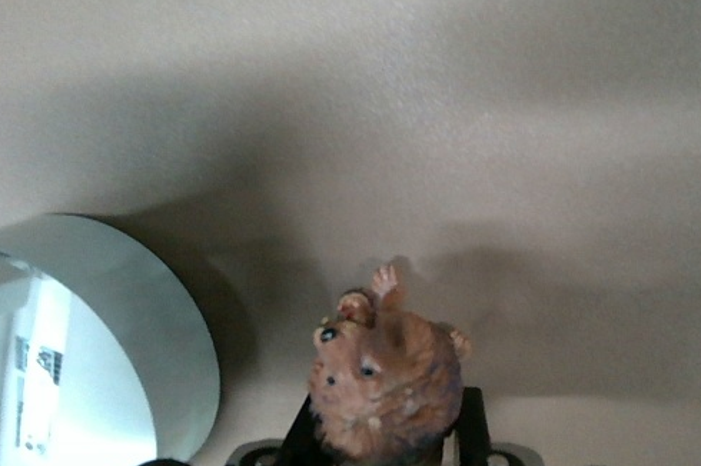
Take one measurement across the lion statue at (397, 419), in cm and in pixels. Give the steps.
Actual size ~ 3.2 cm
Edge pixels: (311, 408), (451, 426)
Size in pixels = sqrt((451 - 311)**2 + (426 - 408)**2) = 141 px
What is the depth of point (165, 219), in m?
0.197
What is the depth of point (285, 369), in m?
0.202
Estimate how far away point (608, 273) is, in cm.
16.6
